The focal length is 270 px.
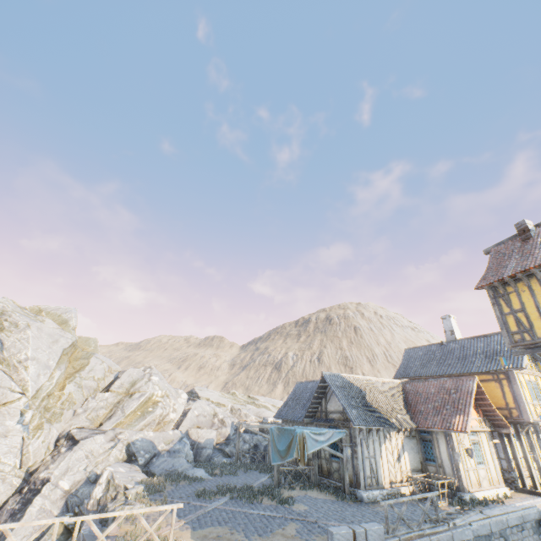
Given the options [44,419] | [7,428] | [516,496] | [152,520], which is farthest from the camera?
[44,419]

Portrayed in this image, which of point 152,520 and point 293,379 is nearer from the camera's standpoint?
point 152,520

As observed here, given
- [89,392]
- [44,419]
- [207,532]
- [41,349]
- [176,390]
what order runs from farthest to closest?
[176,390] → [89,392] → [41,349] → [44,419] → [207,532]

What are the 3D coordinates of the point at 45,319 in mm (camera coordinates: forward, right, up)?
(24016, -20001, -4315)

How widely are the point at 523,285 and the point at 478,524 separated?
10520mm

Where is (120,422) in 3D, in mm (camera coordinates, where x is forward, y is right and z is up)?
(20844, -11562, -11692)

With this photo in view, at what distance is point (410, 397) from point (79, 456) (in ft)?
74.8

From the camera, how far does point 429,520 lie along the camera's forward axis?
1159 centimetres

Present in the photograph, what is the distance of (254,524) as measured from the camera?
35.2ft

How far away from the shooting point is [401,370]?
2539 cm

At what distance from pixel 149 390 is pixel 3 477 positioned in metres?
9.51

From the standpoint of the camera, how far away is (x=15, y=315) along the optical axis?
878 inches

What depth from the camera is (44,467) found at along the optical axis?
17.1 meters

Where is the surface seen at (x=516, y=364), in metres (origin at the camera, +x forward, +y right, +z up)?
(17.94, 16.34, -6.25)

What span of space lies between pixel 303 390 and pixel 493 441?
43.2ft

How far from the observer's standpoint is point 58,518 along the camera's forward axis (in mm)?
7074

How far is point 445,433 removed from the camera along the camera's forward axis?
1603 centimetres

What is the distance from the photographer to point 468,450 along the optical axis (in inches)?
598

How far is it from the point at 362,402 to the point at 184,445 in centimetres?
1362

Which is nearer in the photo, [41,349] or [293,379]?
[41,349]

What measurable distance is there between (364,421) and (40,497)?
61.6 ft

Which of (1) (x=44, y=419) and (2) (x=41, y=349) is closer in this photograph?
(1) (x=44, y=419)

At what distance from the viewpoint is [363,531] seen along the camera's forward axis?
922cm
